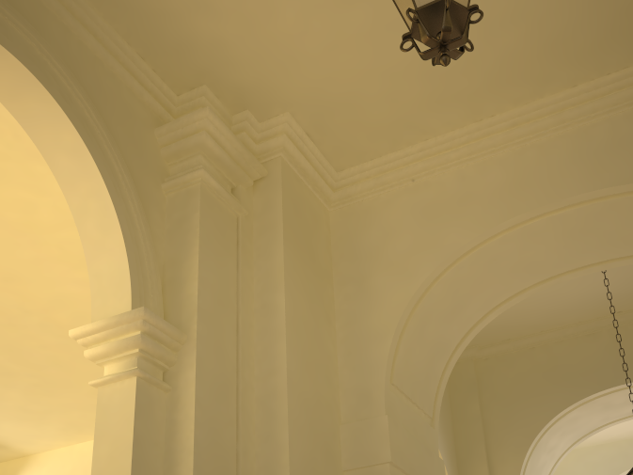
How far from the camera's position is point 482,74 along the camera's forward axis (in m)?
7.41

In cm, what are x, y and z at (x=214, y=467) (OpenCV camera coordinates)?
(-73, 165, 577)

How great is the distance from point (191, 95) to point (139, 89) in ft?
1.60

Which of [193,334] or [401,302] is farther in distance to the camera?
[401,302]

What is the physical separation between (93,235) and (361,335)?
8.67ft

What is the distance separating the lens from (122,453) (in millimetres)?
5422

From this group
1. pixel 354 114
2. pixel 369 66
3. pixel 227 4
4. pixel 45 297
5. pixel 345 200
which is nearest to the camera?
pixel 227 4

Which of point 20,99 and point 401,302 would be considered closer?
point 20,99

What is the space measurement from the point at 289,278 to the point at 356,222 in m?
1.41

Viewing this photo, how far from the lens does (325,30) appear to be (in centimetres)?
694

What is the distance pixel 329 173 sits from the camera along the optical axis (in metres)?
8.31

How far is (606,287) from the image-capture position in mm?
10523

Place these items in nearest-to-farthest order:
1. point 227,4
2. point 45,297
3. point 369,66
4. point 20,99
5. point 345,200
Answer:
point 20,99 < point 227,4 < point 369,66 < point 345,200 < point 45,297

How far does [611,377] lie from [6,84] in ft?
27.4

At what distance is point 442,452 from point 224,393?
526cm

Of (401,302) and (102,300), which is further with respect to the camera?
(401,302)

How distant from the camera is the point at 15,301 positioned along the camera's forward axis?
34.2ft

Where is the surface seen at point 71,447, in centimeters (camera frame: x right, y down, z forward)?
(-451, 383, 1473)

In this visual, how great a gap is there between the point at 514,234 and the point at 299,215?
1970 millimetres

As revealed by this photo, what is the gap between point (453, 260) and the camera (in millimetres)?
7621

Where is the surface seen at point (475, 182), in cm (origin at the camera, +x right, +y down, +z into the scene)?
(147, -49, 782)

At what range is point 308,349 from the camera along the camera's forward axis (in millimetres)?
7021

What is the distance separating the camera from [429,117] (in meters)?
7.82
